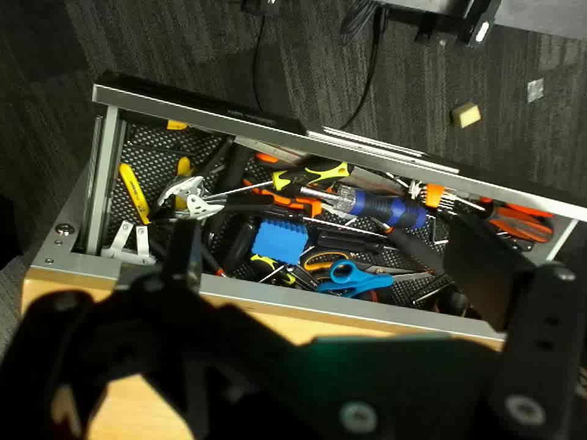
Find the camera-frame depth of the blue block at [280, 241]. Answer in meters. 0.571 m
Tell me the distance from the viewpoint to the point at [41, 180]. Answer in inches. 49.9 in
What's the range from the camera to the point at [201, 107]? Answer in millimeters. 457 mm
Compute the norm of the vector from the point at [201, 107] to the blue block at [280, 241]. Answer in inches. 7.9 in
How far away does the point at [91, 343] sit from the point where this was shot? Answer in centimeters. 10.0 cm
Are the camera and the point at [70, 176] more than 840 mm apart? yes
